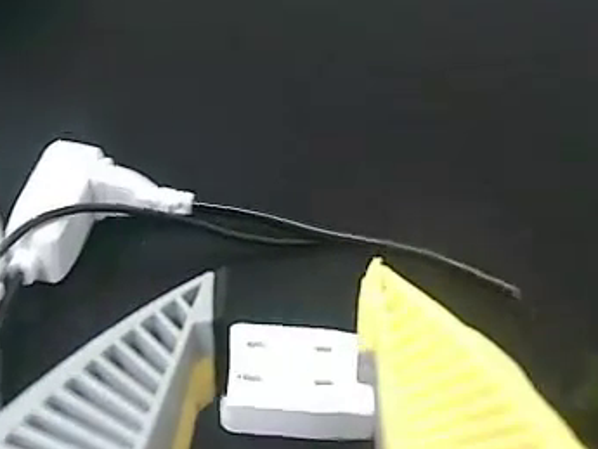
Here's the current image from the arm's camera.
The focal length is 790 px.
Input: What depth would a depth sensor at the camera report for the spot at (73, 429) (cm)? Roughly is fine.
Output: 9 cm.
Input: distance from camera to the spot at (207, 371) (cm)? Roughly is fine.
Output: 12 cm.
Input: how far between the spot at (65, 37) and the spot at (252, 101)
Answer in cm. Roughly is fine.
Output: 11 cm.
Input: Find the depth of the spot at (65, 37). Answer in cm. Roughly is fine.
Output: 39 cm.
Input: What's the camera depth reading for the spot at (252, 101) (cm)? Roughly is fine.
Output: 36 cm.
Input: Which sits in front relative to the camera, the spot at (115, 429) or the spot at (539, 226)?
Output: The spot at (115, 429).
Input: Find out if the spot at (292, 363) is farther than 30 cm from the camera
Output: No.
